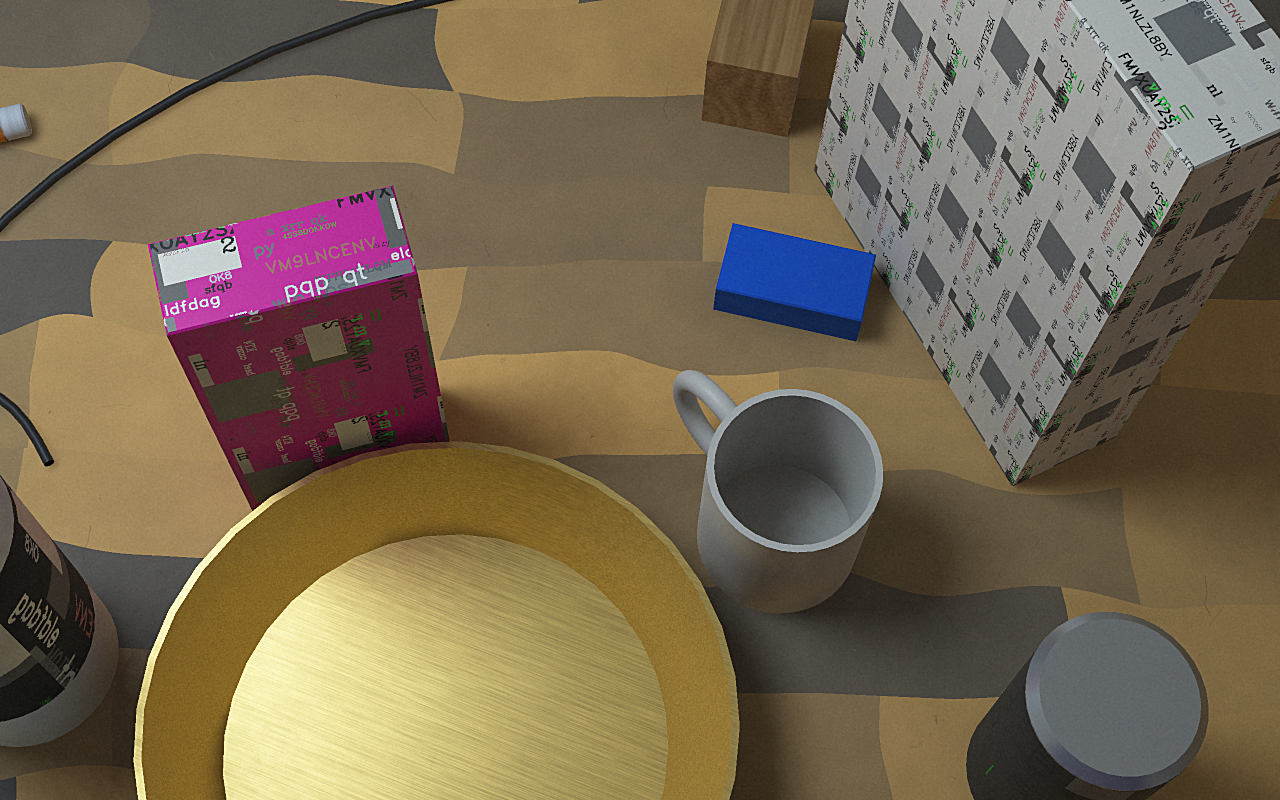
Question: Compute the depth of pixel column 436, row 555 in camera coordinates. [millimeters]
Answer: ~774 millimetres.

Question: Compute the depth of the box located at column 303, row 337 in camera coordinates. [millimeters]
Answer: ~655 millimetres.

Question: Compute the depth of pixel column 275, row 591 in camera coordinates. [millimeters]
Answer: ~756 millimetres.

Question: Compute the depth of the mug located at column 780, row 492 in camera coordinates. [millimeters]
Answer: ~790 millimetres.

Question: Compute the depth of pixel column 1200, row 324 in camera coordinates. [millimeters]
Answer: ~835 millimetres.

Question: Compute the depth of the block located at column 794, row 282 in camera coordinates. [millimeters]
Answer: ~815 millimetres.

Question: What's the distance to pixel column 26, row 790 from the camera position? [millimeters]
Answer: ~731 millimetres.

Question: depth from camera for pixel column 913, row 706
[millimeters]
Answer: ~754 millimetres.

